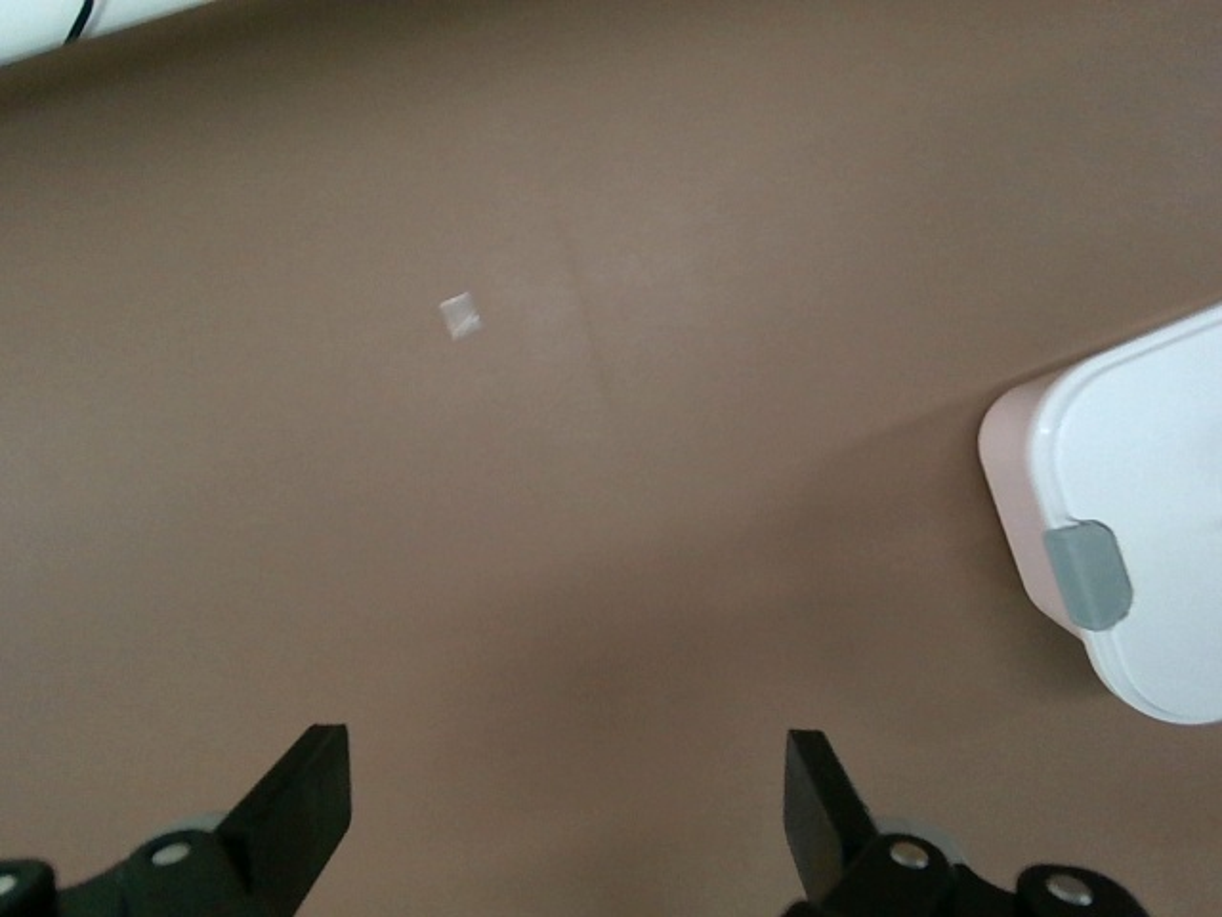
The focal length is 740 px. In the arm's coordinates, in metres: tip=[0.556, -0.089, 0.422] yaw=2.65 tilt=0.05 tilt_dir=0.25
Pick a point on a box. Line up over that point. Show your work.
Box: pixel (1148, 499)
Where the gripper would land: (622, 481)
Gap right in the picture ≈ 0.316 m
Gap up in the picture ≈ 0.005 m (measured parallel to the ground, though from here the point appears below the landing spot)
Picture right, in the arm's axes = (cos(yaw), sin(yaw)) = (cos(2.65), sin(2.65)) = (-0.882, 0.472)
Picture up, in the arm's axes = (-sin(yaw), cos(yaw)) = (-0.472, -0.882)
Move = gap right × picture right + gap up × picture up = 0.316 × (-0.882, 0.472) + 0.005 × (-0.472, -0.882) = (-0.281, 0.145) m
New position = tip + move = (0.556, -0.089) + (-0.281, 0.145) = (0.275, 0.056) m
Length of the move = √((-0.281)² + 0.145²) = 0.316 m
Lined up before moving (within 0.02 m)? 0.316 ≥ 0.02, so no
